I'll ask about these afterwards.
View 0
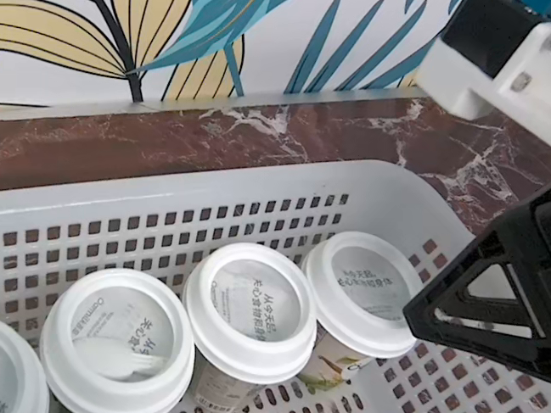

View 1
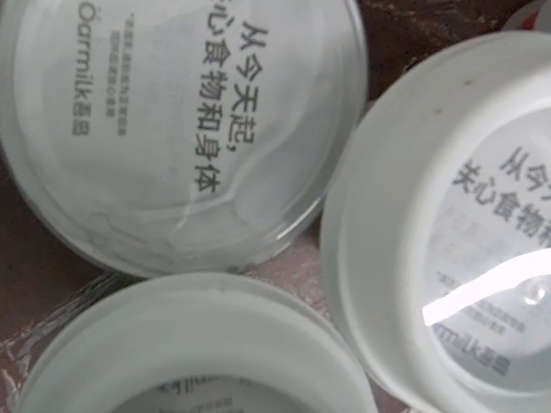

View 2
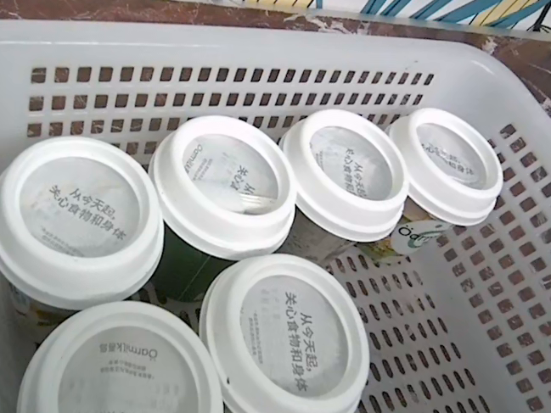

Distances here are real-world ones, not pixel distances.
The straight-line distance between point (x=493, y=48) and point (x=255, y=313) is 51.0 centimetres.
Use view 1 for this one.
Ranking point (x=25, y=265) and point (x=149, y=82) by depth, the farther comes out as point (x=25, y=265).
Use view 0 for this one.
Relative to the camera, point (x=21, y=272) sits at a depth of 26.9 centimetres.
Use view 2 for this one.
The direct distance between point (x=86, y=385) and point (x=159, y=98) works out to 14.5 centimetres.
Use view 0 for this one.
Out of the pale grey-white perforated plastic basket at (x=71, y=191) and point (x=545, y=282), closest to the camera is point (x=545, y=282).
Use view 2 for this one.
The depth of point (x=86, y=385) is 18.9 centimetres.
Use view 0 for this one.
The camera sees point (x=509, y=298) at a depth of 27.4 centimetres.
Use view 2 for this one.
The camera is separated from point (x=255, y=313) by 24.0 centimetres.
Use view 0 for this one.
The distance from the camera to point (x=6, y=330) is 23.4 centimetres.
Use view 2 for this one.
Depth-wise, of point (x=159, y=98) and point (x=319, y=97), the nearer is point (x=159, y=98).
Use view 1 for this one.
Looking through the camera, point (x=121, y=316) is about 9.7 centimetres away.
